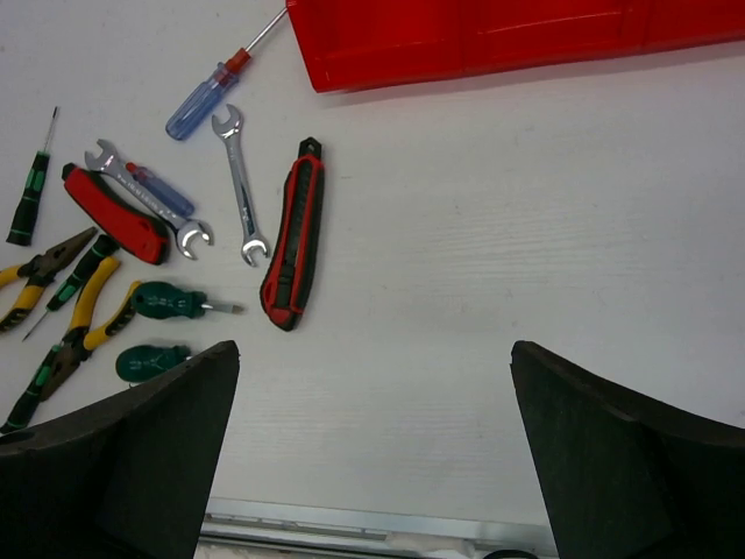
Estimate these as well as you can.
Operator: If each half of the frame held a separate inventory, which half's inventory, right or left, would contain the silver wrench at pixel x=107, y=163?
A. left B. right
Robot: A
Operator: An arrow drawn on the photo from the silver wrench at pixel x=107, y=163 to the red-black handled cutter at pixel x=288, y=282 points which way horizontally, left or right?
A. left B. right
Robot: B
